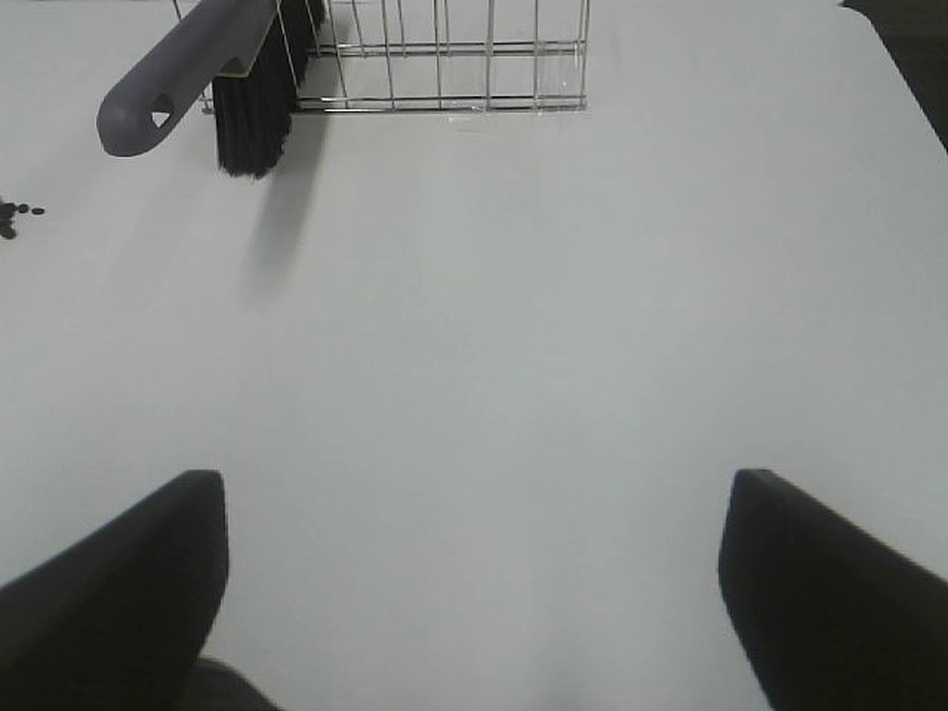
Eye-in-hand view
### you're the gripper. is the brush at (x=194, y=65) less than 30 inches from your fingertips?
Yes

